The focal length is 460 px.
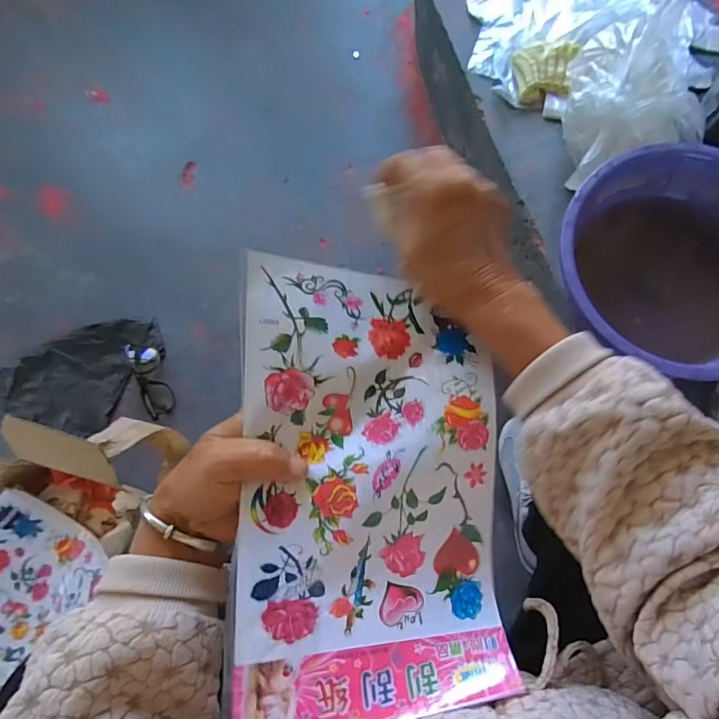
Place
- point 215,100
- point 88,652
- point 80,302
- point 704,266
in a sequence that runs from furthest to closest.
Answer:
1. point 215,100
2. point 80,302
3. point 704,266
4. point 88,652

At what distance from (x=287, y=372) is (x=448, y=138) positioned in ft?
2.54

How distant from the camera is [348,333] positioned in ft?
1.02

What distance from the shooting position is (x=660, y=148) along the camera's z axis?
1.857 ft

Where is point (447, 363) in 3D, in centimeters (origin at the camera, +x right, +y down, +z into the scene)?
(6.4, 0.6, 31.7)

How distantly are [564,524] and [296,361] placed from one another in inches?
7.92

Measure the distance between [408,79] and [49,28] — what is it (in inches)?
30.15

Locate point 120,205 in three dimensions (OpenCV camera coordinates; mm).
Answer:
(-428, -268, 961)

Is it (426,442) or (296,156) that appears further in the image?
(296,156)

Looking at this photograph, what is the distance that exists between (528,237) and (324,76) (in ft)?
1.96

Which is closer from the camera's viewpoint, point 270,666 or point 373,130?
point 270,666

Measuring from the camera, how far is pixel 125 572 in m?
0.27

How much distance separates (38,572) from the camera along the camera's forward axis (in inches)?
23.17

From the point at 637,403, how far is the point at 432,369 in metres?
0.13

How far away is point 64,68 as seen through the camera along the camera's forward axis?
1.10 metres

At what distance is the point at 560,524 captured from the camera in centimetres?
27.6

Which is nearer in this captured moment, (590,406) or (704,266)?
(590,406)

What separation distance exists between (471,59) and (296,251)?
409 mm

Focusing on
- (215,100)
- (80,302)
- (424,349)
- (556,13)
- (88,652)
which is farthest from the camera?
(215,100)

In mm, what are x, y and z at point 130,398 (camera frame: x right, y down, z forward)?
(-382, 78, 839)

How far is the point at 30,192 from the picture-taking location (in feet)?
3.29

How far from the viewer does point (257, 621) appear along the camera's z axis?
24.6cm

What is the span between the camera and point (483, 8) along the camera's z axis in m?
0.79
